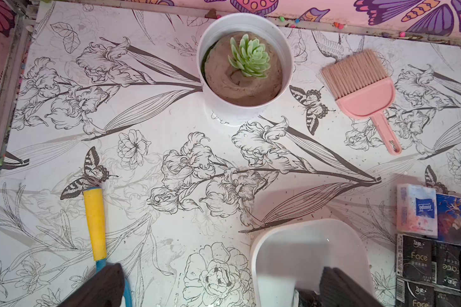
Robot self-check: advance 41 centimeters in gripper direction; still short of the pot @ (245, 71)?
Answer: no
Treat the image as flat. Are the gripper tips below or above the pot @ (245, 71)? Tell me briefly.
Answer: In the image, the gripper tips are below the pot @ (245, 71).
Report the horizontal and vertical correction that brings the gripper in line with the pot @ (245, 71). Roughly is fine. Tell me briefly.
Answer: It needs 3 centimeters right and 6 centimeters up.
